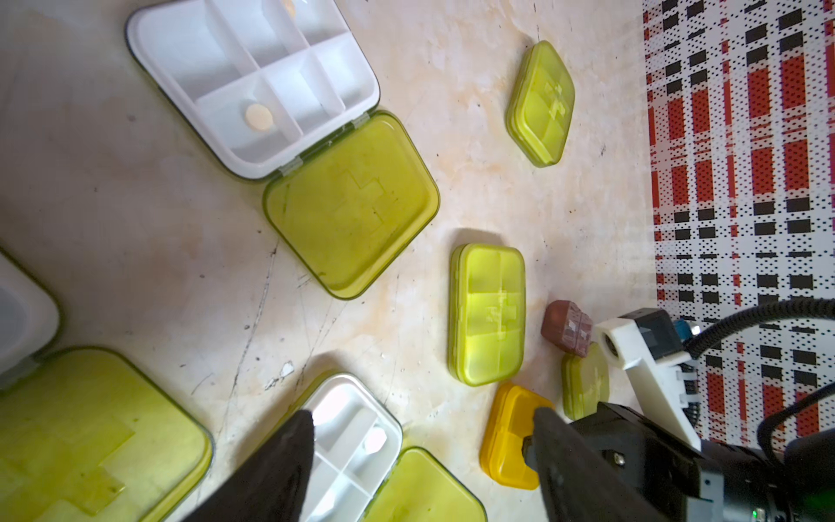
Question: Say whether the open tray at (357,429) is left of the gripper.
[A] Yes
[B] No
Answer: [A] Yes

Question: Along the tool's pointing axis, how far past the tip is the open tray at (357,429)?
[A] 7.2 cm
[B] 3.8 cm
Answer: [B] 3.8 cm

